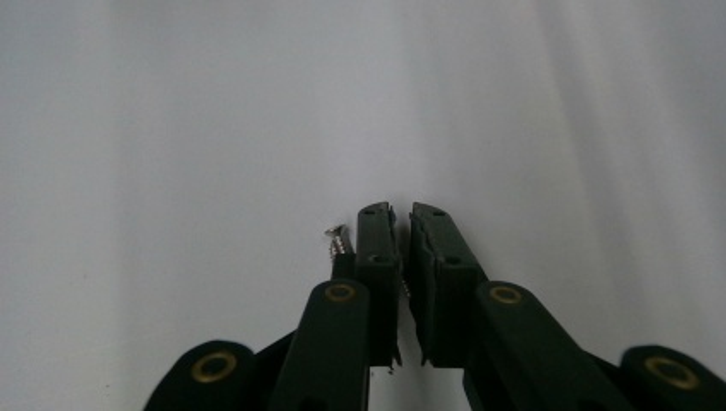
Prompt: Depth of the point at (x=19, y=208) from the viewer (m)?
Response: 0.134 meters

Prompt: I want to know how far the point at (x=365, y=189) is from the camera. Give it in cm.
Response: 12.2 centimeters

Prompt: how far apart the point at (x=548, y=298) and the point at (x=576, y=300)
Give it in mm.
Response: 8 millimeters

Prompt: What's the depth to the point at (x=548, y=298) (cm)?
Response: 11.0 centimeters

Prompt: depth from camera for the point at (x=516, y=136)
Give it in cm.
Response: 12.0 centimeters

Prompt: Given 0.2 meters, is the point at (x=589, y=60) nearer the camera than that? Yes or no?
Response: yes

